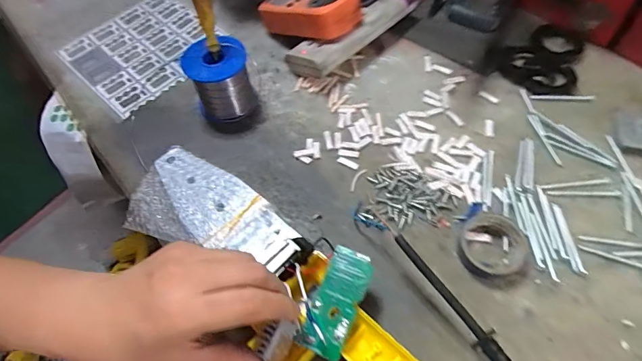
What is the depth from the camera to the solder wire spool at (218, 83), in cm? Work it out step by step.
Edges: (204, 38), (225, 122)
Actual size across the line of sight ~ 9.1 cm
Size in pixels = sqrt((225 - 204)**2 + (122 - 38)**2) = 87 px
Focal length ~ 390 px
Depth = focal length * actual size / size in pixels = 390 * 9.1 / 87 = 40.8 cm
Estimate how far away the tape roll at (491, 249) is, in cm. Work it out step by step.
Edges: (456, 245), (528, 245)
Actual size across the line of sight ~ 6.1 cm
Size in pixels = 528 - 456 = 72 px
Depth = focal length * actual size / size in pixels = 390 * 6.1 / 72 = 33.0 cm
